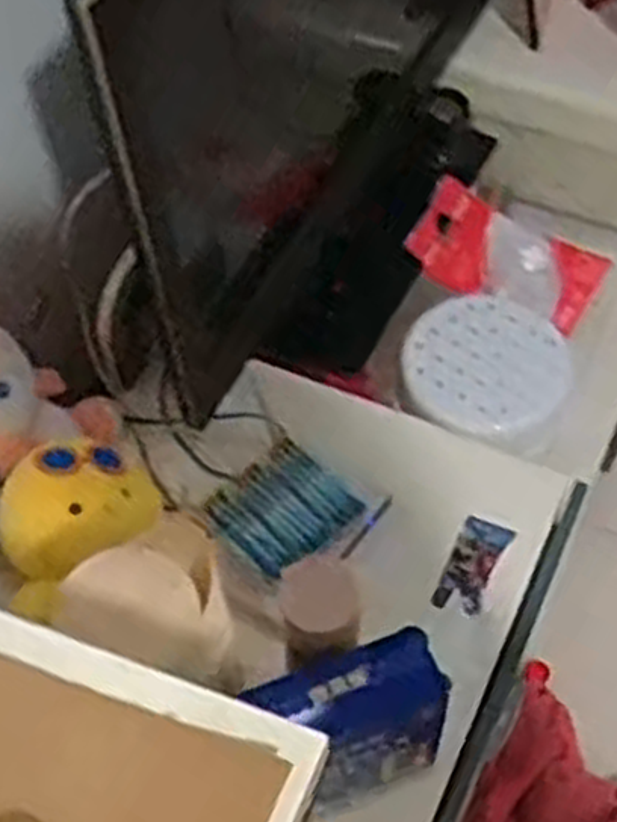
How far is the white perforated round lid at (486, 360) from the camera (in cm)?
129.9
